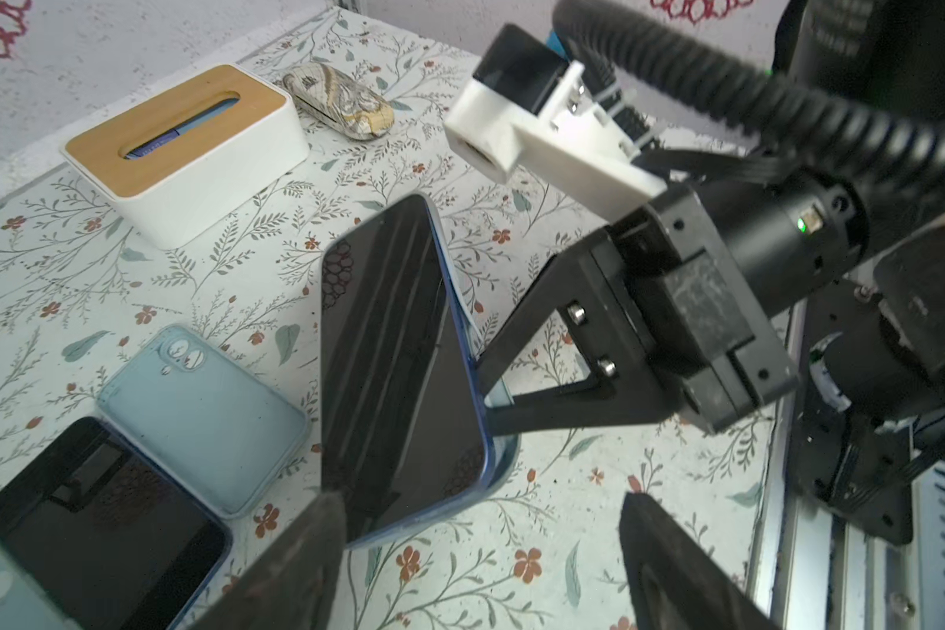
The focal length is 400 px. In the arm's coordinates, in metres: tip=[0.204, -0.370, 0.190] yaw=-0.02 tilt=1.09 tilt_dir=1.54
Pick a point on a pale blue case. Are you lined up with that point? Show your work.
Pale blue case: at (218, 430)
Spot straight below the gripper: (482, 558)
Offset right in the picture ≈ -0.188 m
Offset up in the picture ≈ 0.073 m
Picture right, in the arm's axes = (cos(yaw), sin(yaw)) = (cos(-0.02), sin(-0.02)) = (1.000, -0.020)
Picture up, in the arm's axes = (-sin(yaw), cos(yaw)) = (0.020, 1.000)
Move = offset right · picture right + offset up · picture up = -0.188 · (1.000, -0.020) + 0.073 · (0.020, 1.000) = (-0.187, 0.077) m
Goal = tip + move = (0.204, -0.370) + (-0.187, 0.077) = (0.017, -0.293) m
Length of the move = √((-0.187)² + 0.077²) = 0.202 m
Lined up (within 0.02 m)? 0.202 ≥ 0.02, so no
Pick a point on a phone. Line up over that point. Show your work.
Phone: at (101, 528)
Spot straight below the gripper: (482, 558)
Offset right in the picture ≈ -0.236 m
Offset up in the picture ≈ 0.015 m
Picture right, in the arm's axes = (cos(yaw), sin(yaw)) = (cos(-0.02), sin(-0.02)) = (1.000, -0.020)
Picture up, in the arm's axes = (-sin(yaw), cos(yaw)) = (0.020, 1.000)
Move = offset right · picture right + offset up · picture up = -0.236 · (1.000, -0.020) + 0.015 · (0.020, 1.000) = (-0.236, 0.020) m
Goal = tip + move = (0.204, -0.370) + (-0.236, 0.020) = (-0.032, -0.350) m
Length of the move = √((-0.236)² + 0.020²) = 0.237 m
Lined up to begin with (within 0.02 m)? 0.237 ≥ 0.02, so no
